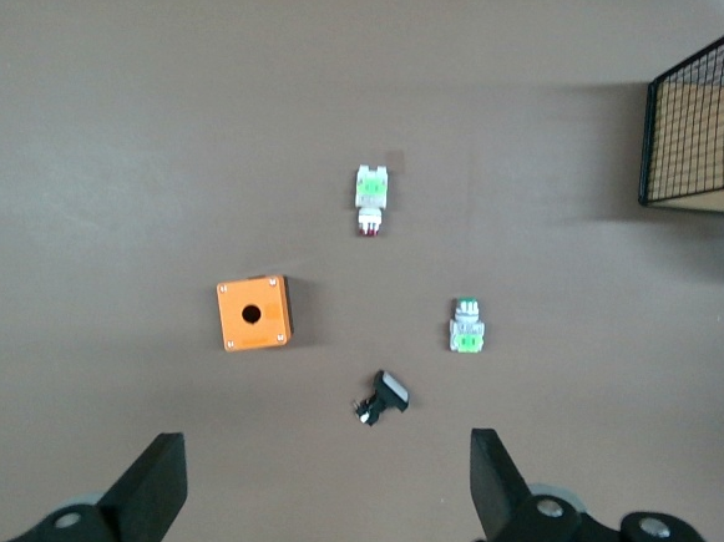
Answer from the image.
In this wrist-cam shot, is the orange box near <253, 304> right of the fingers?
no
Compute the distance along the gripper's forward axis from the finger tips to the orange box near <253, 304>. In centimeters, please.
38
